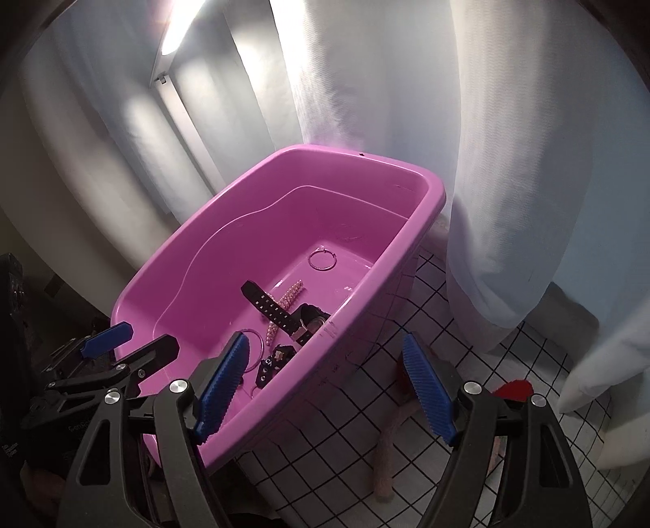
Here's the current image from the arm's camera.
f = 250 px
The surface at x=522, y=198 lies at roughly 4.9 inches from the camera.
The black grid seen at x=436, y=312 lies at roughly 12.9 inches from the camera.
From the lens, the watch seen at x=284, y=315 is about 11.0 inches away.
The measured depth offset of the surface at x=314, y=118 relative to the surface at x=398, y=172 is 1.5 inches.
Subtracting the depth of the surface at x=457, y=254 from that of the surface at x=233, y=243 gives 3.8 inches.
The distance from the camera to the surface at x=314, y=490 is 8.9 inches.
